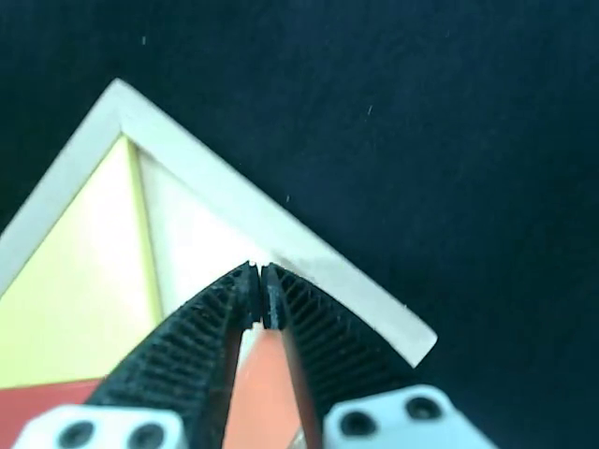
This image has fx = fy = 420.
Q: Tell me if the wooden tray at (281, 229) is beyond 2.4 inches from the camera. Return a boolean.
A: true
Q: How far away does the point at (433, 414) sit from the point where this was shot?
A: 3.1 inches
Q: is the point at (327, 33) closer than 2.4 inches to the camera
Return a boolean.
A: false
Q: Say the depth of the point at (349, 120).
A: 5.1 inches
Q: Tell me the distance between the camera and the point at (544, 16).
A: 5.0 inches
Q: Find the distance between the point at (570, 234) and the camera.
A: 5.5 inches
Q: Give me the range from the camera to the point at (127, 232).
A: 5.1 inches
